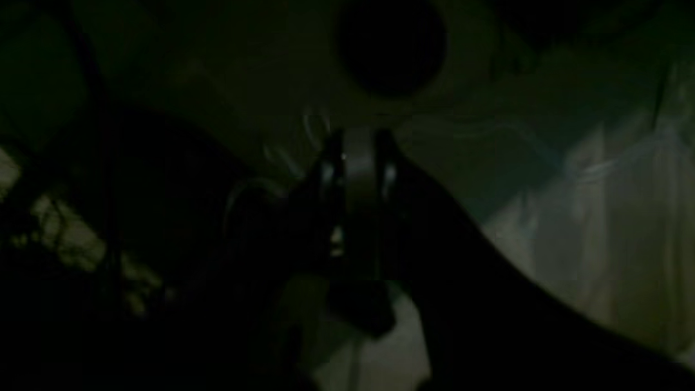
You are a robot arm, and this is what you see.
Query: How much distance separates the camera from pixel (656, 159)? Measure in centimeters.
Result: 37.8
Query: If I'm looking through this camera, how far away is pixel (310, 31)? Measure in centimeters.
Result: 35.1
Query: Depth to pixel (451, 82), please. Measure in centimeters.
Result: 36.6
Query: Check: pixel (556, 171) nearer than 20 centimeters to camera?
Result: no
